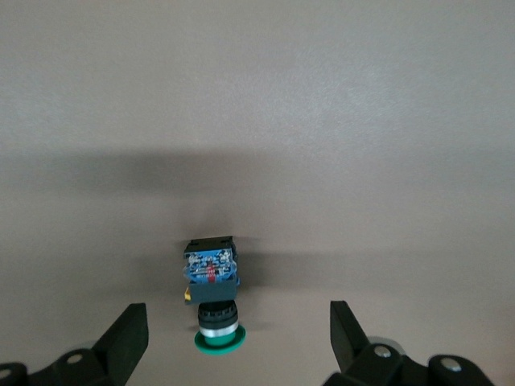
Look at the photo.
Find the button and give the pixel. (212, 299)
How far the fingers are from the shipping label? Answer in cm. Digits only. shipping label not found
